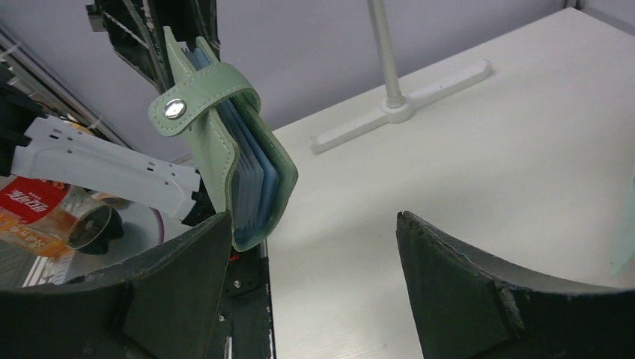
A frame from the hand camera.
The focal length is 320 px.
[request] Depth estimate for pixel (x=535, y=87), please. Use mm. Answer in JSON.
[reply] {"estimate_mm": 544}
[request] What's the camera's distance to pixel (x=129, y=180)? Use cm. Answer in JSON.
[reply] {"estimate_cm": 40.0}
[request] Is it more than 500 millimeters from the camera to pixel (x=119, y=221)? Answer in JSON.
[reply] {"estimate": true}
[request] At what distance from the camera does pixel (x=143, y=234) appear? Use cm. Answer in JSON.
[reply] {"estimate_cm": 67.1}
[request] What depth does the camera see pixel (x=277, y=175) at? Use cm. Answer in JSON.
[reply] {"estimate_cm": 14.6}
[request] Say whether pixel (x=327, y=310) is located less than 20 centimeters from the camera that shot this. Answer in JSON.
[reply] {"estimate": false}
